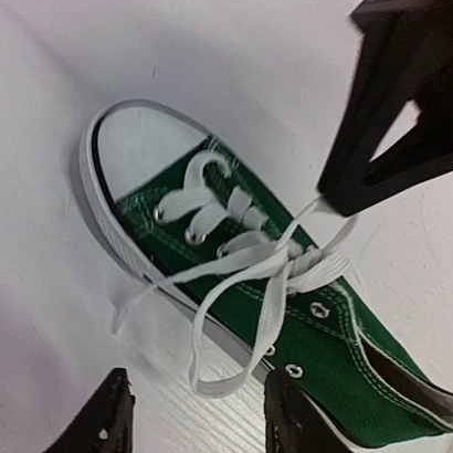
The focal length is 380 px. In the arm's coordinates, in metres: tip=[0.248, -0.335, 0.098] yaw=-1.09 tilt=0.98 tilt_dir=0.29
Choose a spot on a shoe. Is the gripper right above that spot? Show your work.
Shoe: at (193, 224)
Spot straight below the gripper: (153, 381)
Error right in the image ≈ 0.010 m
Error up in the image ≈ 0.071 m
Image right, in the arm's axes = (cos(yaw), sin(yaw)) = (cos(-1.09), sin(-1.09)) = (0.462, -0.887)
Image up, in the arm's axes = (-sin(yaw), cos(yaw)) = (0.887, 0.462)
Move = error right × image right + error up × image up = 0.010 × (0.462, -0.887) + 0.071 × (0.887, 0.462) = (0.068, 0.024) m
Goal = tip + move = (0.248, -0.335) + (0.068, 0.024) = (0.316, -0.311) m
Distance to move = √(0.068² + 0.024²) = 0.072 m
Lined up (within 0.02 m)? 0.072 ≥ 0.02, so no
